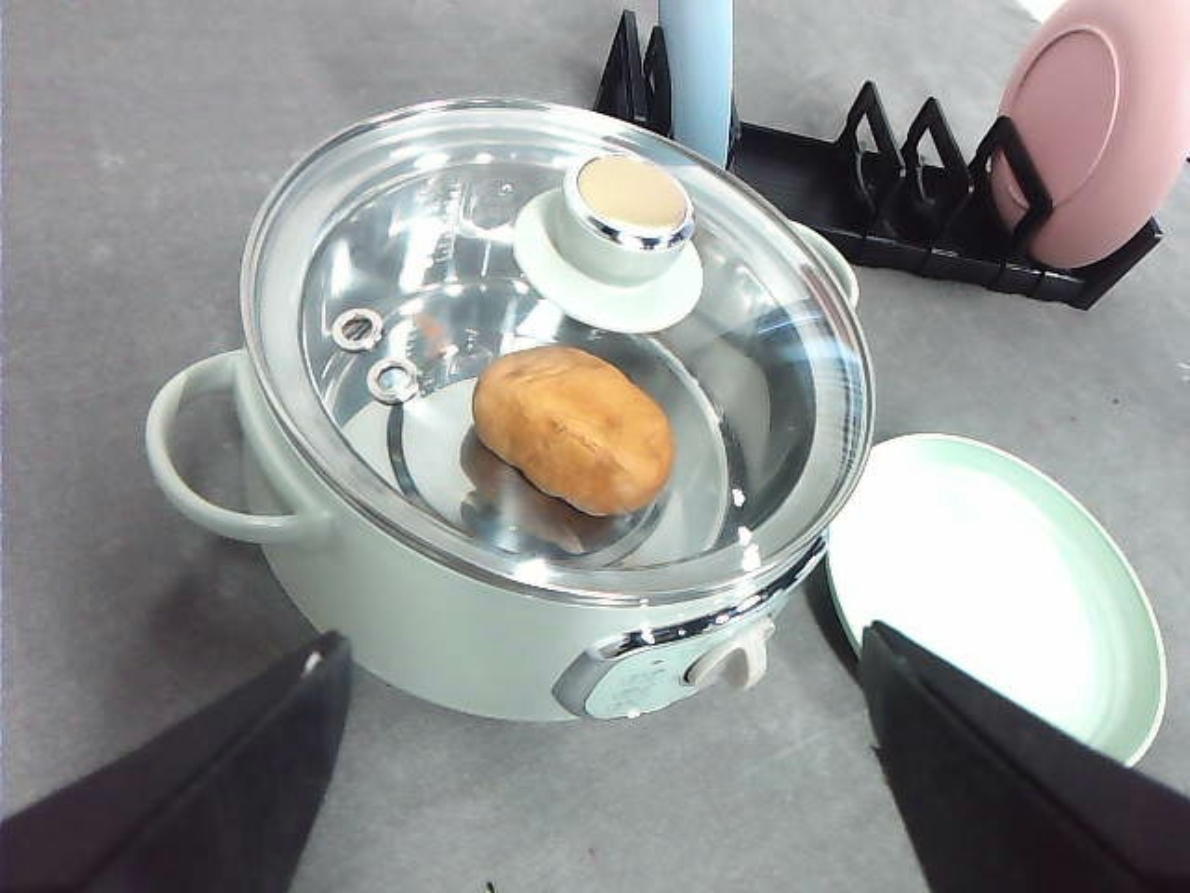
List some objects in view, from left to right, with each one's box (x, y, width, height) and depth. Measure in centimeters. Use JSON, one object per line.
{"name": "glass pot lid", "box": [242, 99, 630, 506], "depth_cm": 37.4}
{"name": "brown bread roll", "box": [472, 346, 203, 169], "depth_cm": 34.7}
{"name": "black dish rack", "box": [593, 9, 569, 300], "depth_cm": 65.1}
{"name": "light green plate", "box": [827, 433, 339, 332], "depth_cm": 50.4}
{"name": "pink plate", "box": [991, 0, 199, 268], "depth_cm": 55.7}

